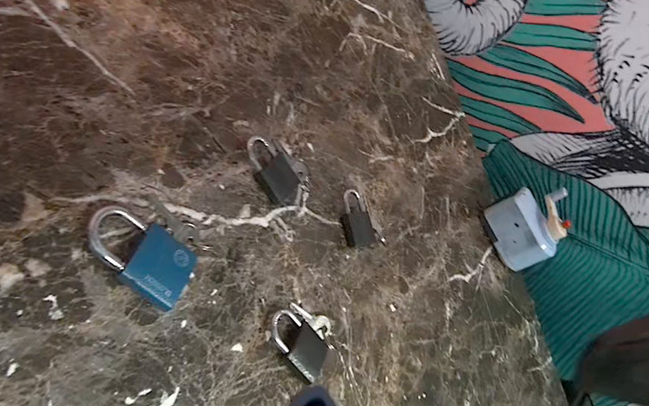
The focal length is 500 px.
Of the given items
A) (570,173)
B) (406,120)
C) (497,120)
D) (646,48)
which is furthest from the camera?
(497,120)

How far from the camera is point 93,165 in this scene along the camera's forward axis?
30.2 cm

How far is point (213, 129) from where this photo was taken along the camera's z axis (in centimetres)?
37.5

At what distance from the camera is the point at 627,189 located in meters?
0.667

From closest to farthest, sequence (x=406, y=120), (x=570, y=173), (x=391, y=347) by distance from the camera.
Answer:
1. (x=391, y=347)
2. (x=406, y=120)
3. (x=570, y=173)

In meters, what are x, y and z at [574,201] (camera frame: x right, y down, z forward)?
(0.366, -0.003, 0.713)

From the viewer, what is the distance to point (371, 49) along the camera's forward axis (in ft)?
1.902

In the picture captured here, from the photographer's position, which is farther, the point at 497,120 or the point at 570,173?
the point at 497,120

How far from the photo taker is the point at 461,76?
80.4cm

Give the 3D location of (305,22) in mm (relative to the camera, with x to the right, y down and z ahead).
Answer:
(-18, -167, 498)

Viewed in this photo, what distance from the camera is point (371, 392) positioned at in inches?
16.15

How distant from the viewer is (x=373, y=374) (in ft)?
1.374

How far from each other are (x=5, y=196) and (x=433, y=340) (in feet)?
1.238

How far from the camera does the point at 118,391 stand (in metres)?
0.275

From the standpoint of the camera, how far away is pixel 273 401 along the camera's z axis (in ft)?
1.122

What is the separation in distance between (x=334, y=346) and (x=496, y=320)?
0.292m

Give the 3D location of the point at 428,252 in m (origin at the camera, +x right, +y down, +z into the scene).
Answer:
(0.113, 0.049, 0.539)

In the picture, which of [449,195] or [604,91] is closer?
[449,195]

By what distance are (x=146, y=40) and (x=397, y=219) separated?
0.281m

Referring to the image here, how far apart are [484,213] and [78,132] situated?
49.5 cm

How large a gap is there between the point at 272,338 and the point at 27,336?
0.489 ft

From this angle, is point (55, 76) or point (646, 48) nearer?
point (55, 76)

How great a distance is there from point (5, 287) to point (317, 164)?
0.254 m
